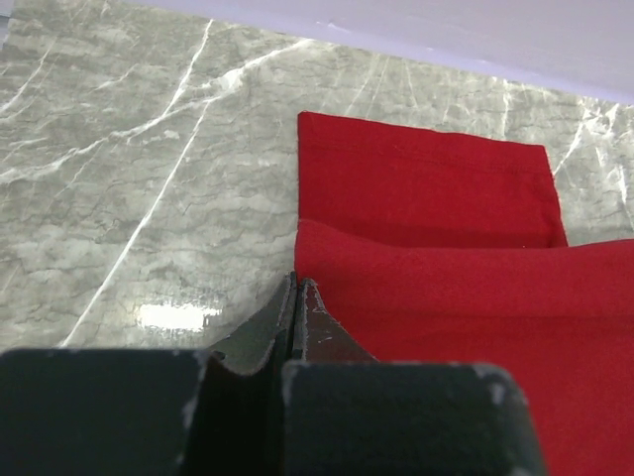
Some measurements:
Along the optical axis, the surface at (x=366, y=49) is offset behind the surface at (x=479, y=293) by 4.1cm.
The straight-line distance between the surface at (x=431, y=247) and the surface at (x=254, y=168) is 12.7cm.
In camera coordinates, the surface at (x=568, y=278) has a depth of 25.1cm.
As the crow flies, the surface at (x=366, y=49) to the surface at (x=479, y=293) is 18.9cm.
In camera coordinates, the surface at (x=267, y=86) has a depth of 25.8cm.
Relative to the camera, the surface at (x=177, y=130) sits at a depth of 23.9cm.
